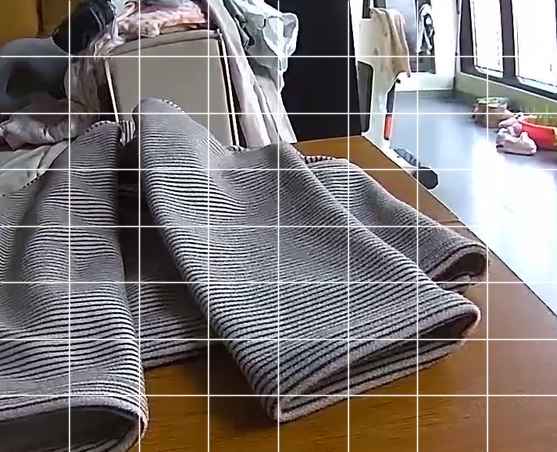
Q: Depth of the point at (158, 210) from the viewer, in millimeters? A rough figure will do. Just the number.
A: 323
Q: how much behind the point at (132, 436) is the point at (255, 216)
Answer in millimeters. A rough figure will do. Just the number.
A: 166
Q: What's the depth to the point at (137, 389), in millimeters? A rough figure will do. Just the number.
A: 191
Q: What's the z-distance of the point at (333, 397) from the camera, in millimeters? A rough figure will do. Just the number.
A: 198
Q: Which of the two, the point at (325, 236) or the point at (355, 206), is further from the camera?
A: point at (355, 206)
